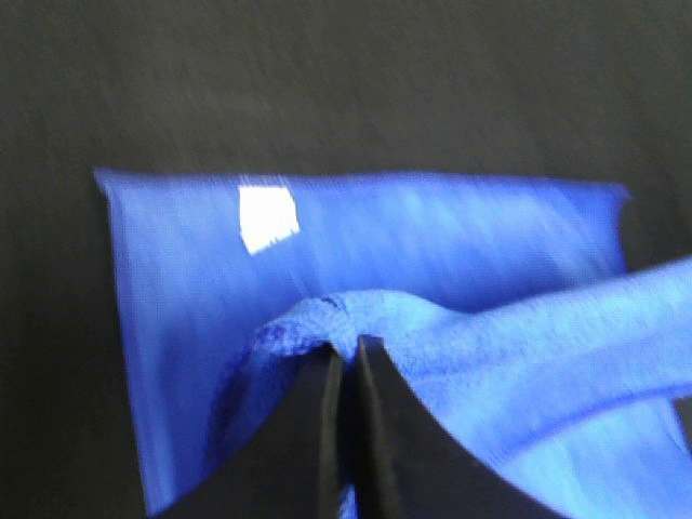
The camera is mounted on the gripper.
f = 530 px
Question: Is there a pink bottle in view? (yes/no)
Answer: No

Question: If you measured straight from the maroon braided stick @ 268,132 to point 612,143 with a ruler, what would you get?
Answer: Not in the image

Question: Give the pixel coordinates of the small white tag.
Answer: 267,216

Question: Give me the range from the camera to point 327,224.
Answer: About 266 mm

